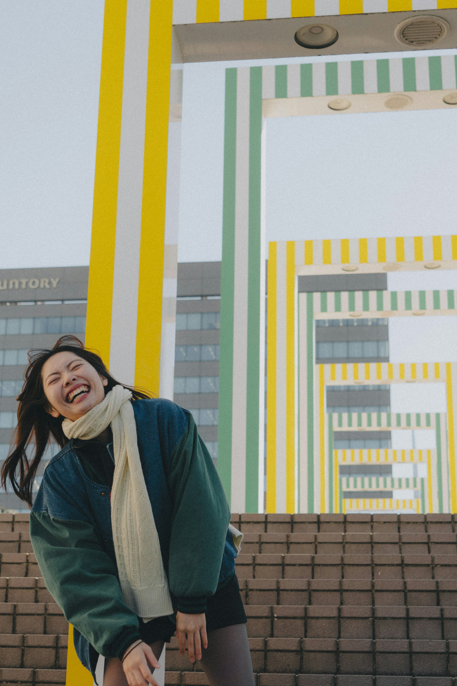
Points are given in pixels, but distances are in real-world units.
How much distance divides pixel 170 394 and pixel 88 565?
1.25 metres

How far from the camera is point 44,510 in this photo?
7.74 ft

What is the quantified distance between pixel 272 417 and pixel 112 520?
818 cm

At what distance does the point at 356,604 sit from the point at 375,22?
9.04 ft

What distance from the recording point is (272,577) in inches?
187

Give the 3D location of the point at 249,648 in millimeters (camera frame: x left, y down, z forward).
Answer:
(-71, 1042, 2883)

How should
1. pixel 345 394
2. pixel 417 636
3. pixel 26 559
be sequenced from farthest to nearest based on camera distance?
pixel 345 394, pixel 26 559, pixel 417 636

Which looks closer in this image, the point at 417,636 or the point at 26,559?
the point at 417,636

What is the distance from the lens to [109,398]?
2386mm

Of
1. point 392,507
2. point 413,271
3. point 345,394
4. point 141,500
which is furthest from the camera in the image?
point 345,394

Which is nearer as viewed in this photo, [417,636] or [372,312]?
[417,636]

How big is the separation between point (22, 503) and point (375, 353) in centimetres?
3366

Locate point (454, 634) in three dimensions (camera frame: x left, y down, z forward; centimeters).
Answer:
(-105, 135, 393)

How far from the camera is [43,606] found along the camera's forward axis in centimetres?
413

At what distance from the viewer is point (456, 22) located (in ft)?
12.1

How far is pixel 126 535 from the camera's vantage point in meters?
2.25

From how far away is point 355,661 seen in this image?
3.74 m

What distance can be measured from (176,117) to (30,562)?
277cm

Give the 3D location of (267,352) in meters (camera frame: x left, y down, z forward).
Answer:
(-0.49, 0.12, 10.70)

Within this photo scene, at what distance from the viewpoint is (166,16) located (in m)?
3.66

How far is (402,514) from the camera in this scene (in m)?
5.37

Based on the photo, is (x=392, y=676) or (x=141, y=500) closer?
(x=141, y=500)

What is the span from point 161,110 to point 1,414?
64.6m
